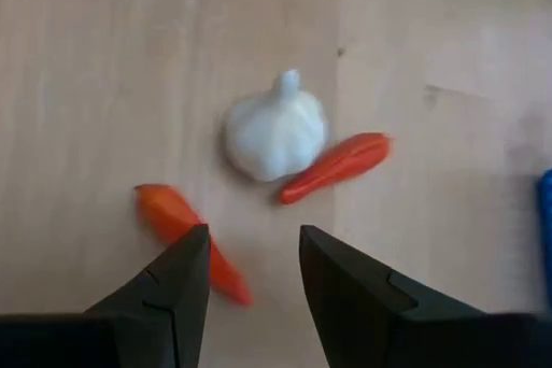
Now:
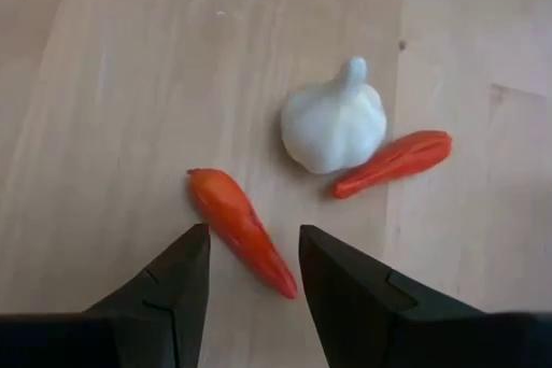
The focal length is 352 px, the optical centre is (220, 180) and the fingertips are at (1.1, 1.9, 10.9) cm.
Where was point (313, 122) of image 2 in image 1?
[254, 132]
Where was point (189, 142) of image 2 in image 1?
[135, 158]
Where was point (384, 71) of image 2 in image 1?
[324, 77]
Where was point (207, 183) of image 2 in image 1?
[155, 198]
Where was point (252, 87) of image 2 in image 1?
[196, 99]
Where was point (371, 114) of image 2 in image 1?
[308, 121]
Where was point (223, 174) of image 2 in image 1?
[170, 188]
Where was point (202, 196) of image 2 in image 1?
[151, 211]
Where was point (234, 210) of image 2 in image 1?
[183, 223]
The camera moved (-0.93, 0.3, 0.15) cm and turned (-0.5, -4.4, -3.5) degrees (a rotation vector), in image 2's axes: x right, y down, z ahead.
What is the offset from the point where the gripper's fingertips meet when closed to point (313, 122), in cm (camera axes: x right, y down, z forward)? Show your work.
In image 1: (254, 132)
Lens distortion: small
Corrected for the turn = (254, 132) rotated by (0.5, 4.4, 3.5) degrees = (285, 131)
Disparity in x = 285 - 313 = -28 px
Pixels from centre = 285 - 220 = 65 px
Depth = (focal length * move right - pixels from centre * move ahead) / disparity = (352 * (-0.93) - 65 * 0.15) / (-28) = (-327.36 - 9.75) / (-28) = -337.11 / (-28) = 12.0 cm
Right of the camera = (x - centre x) * depth / focal length = (313 - 220) * 12.0 / 352 = 3.2 cm
Down from the camera = (y - centre y) * depth / focal length = (122 - 180) * 12.0 / 352 = -2.0 cm
Offset = (right, down, depth) - fingertips = (3.2, -2.0, 12.0) - (1.1, 1.9, 10.9) = (2.1, -3.9, 1.1) cm
Is that point where the fingertips would close? no
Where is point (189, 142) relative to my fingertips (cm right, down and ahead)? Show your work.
In image 1: (135, 158)
Lens distortion: small
Corrected for the turn = (135, 158) rotated by (0.5, 4.4, 3.5) degrees = (165, 151)
Disparity in x = 165 - 189 = -24 px
Pixels from centre = 165 - 220 = -55 px
Depth = (focal length * move right - pixels from centre * move ahead) / disparity = (352 * (-0.93) - (-55) * 0.15) / (-24) = (-327.36 - (-8.25)) / (-24) = -319.11 / (-24) = 13.3 cm
Right of the camera = (x - centre x) * depth / focal length = (189 - 220) * 13.3 / 352 = -1.2 cm
Down from the camera = (y - centre y) * depth / focal length = (142 - 180) * 13.3 / 352 = -1.4 cm
Offset = (right, down, depth) - fingertips = (-1.2, -1.4, 13.3) - (1.1, 1.9, 10.9) = (-2.3, -3.3, 2.4) cm
Is that point where the fingertips would close? no
